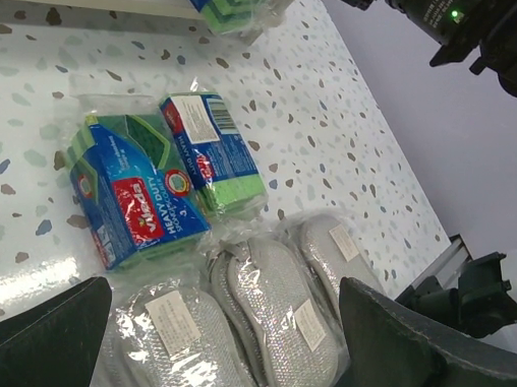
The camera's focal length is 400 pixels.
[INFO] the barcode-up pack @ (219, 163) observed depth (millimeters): 367
